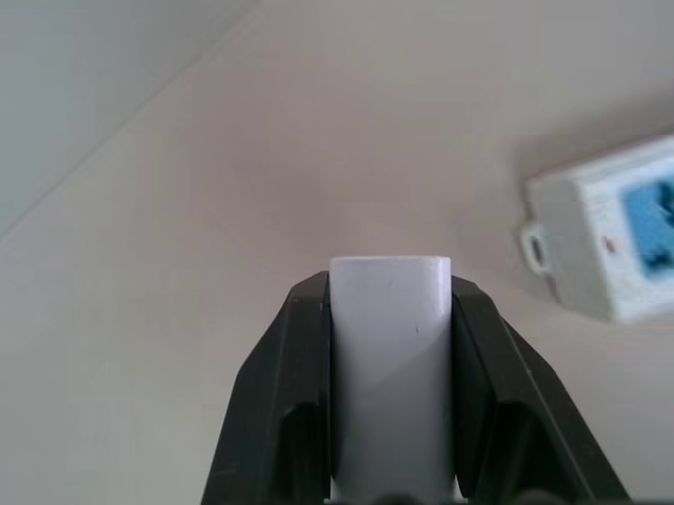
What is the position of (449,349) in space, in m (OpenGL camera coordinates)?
(0.019, -0.017, -0.073)

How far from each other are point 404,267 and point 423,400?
0.023 m

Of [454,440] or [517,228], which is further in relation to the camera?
[517,228]

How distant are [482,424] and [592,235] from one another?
0.114 meters

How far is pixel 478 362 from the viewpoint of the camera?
6.3 cm

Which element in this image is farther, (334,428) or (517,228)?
(517,228)

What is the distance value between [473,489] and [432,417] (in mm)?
12

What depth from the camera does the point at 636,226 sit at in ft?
0.469

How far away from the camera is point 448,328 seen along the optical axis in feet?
0.241

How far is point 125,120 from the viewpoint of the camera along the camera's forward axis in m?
0.164

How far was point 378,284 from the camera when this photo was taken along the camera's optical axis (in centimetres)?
7.3

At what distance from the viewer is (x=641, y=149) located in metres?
0.147

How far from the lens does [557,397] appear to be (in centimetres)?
6.1

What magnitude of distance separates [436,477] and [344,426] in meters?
0.017

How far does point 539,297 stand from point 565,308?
1.1cm

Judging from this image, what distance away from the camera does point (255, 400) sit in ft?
0.199

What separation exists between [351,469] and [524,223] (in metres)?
0.137

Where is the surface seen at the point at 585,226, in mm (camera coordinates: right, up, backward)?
(88, 11, -147)

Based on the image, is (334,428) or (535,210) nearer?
(334,428)

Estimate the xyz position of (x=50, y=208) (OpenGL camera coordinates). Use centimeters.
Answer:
(-11.6, 1.9, -16.4)

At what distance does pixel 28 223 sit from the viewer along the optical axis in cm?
16.4
